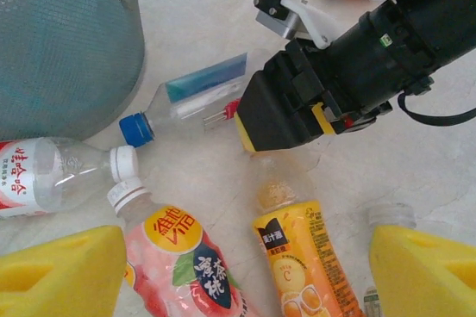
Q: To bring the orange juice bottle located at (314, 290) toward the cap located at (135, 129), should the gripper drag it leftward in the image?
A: yes
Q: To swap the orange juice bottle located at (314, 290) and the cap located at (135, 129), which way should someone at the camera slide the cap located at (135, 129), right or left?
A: right
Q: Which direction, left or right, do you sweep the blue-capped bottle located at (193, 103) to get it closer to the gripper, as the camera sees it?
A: right
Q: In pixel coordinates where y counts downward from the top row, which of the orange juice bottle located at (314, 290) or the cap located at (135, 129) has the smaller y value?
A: the cap
